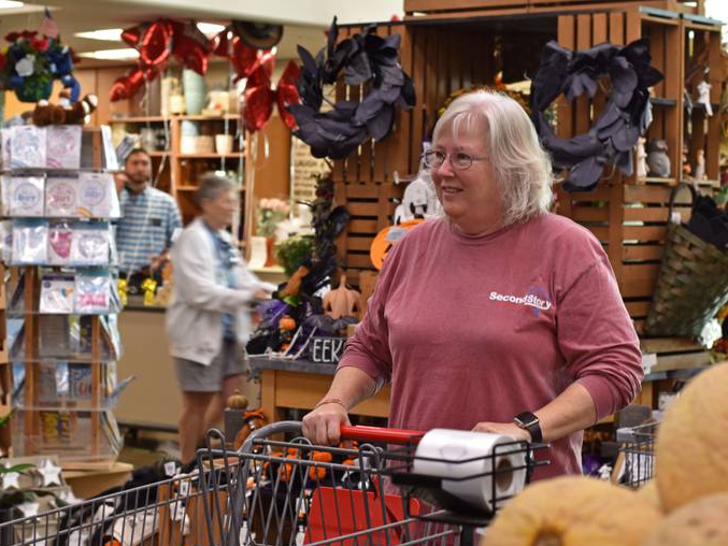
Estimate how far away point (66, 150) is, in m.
7.430
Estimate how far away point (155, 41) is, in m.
9.148
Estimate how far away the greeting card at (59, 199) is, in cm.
746.5
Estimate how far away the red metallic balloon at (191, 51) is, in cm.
928.9
